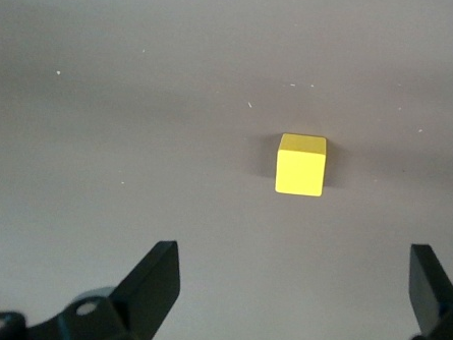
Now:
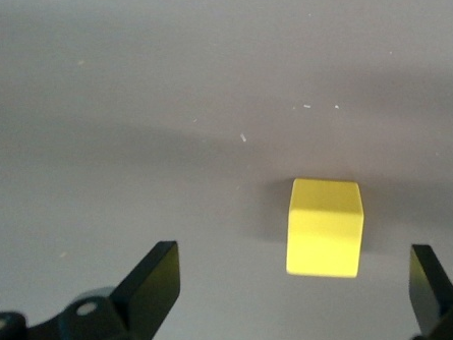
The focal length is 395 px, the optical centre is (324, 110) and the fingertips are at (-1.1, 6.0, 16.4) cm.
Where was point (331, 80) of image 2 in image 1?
[311, 69]
